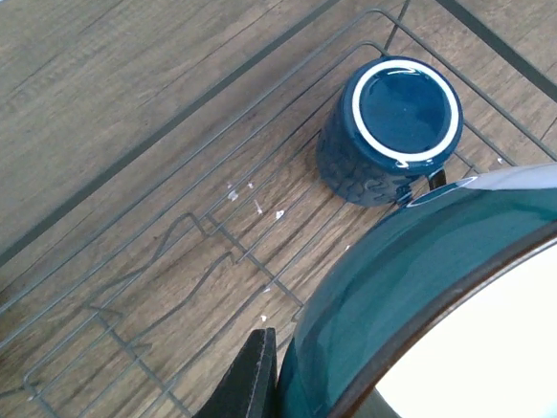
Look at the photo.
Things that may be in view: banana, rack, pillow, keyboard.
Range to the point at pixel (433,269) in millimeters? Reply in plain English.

That's 54 mm.

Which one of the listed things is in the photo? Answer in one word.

Rack

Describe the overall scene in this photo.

A wire rack sits on a wood-grain surface, with a dark blue item resting upside down in one corner. A large teal piece with a brown edge and a white face fills the lower right, close to the camera. Part of a black gripper shows at the bottom edge.

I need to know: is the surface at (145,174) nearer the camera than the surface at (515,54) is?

Nope

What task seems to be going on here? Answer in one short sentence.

A gripper seems to be moving dishware into or out of a drying rack.

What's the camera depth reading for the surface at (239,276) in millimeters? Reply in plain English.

About 307 mm.

